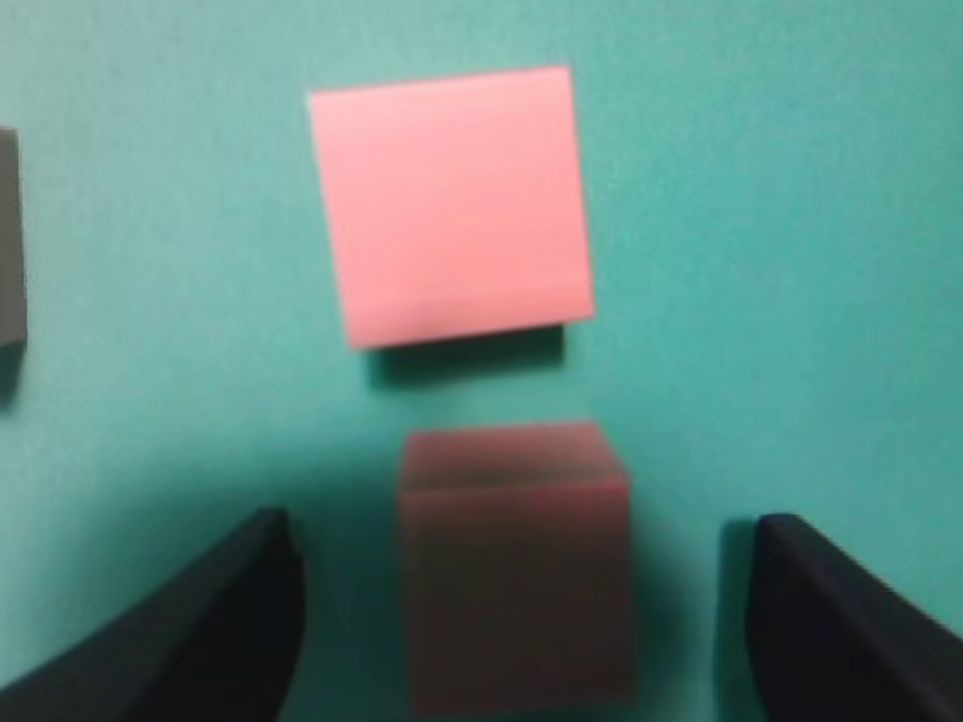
Question: Sweeping across the image from its left edge, which of the shadowed cube seen at (518, 564) or the dark block seen at (0, 258) would the gripper draw level with first?
Answer: the dark block

Question: A tool is carried from the brighter cube seen at (451, 204) straight over to the dark block seen at (0, 258). Does it head right or left in the picture?
Answer: left

